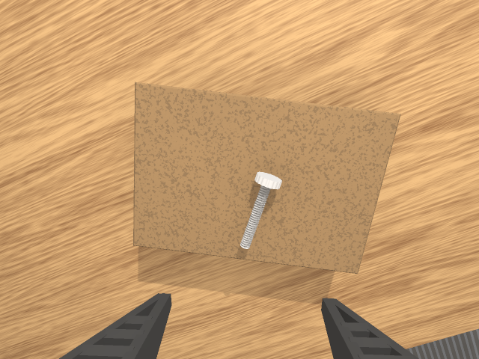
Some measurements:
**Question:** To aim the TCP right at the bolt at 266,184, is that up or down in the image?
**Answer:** up

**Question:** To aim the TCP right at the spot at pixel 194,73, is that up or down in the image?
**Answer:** up

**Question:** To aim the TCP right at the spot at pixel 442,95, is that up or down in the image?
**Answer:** up

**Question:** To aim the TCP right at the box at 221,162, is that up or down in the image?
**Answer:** up

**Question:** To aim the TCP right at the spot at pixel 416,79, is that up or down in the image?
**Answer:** up

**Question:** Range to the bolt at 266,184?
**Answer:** approx. 0.120 m

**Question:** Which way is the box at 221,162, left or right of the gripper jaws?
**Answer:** left

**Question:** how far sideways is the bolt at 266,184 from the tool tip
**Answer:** 0.008 m to the right

